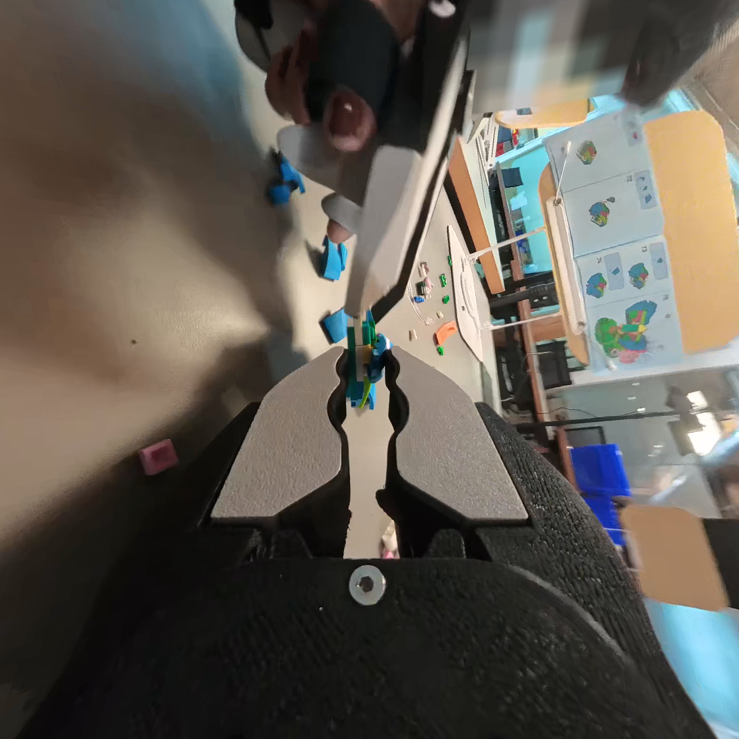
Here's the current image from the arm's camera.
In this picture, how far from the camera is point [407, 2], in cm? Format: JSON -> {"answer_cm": 10.6}
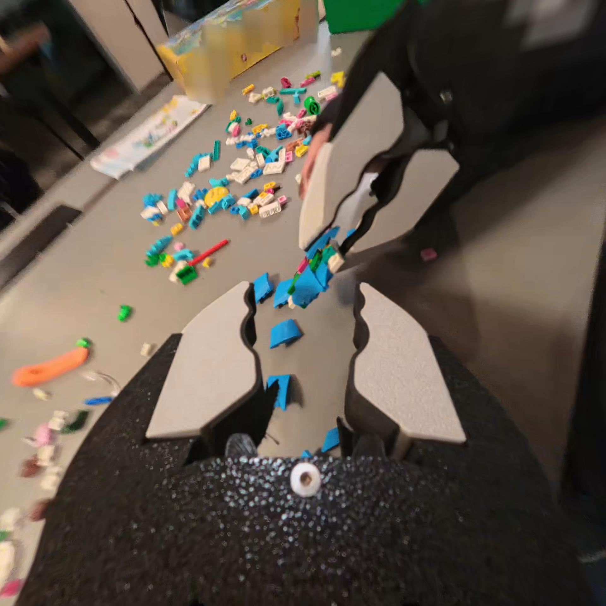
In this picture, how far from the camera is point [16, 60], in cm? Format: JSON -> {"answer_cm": 106.7}
